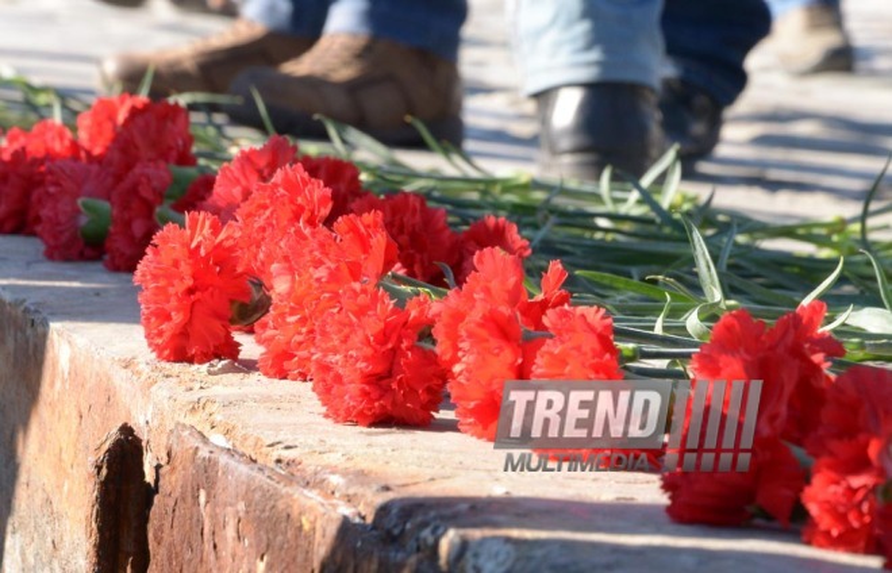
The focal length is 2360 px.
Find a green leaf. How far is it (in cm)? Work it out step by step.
Position in the image: (633, 285)
Edges: (576, 272), (695, 300)
Size in pixels = √((695 − 576)² + (300 − 272)²) = 122 px
True size ≈ 7.8 cm
Depth = focal length × true size ÷ size in pixels = 2360 × 7.8 ÷ 122 = 150.9 cm
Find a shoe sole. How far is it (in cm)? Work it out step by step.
Position in the image: (319, 129)
Edges: (225, 110), (462, 137)
Size in pixels = √((462 − 225)² + (137 − 110)²) = 239 px
True size ≈ 27.7 cm
Depth = focal length × true size ÷ size in pixels = 2360 × 27.7 ÷ 239 = 273.5 cm
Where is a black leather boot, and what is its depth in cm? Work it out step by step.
Position in the image: (598, 130)
Edges: (539, 134), (660, 125)
Size in pixels = √((660 − 539)² + (134 − 125)²) = 121 px
True size ≈ 12.3 cm
Depth = focal length × true size ÷ size in pixels = 2360 × 12.3 ÷ 121 = 239.9 cm
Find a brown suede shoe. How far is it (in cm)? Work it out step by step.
Position in the image: (357, 91)
Edges: (230, 88), (460, 93)
Size in pixels = √((460 − 230)² + (93 − 88)²) = 230 px
True size ≈ 27.0 cm
Depth = focal length × true size ÷ size in pixels = 2360 × 27.0 ÷ 230 = 277.0 cm
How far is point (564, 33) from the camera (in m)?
2.402
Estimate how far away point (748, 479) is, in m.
1.239
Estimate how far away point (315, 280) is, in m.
1.410
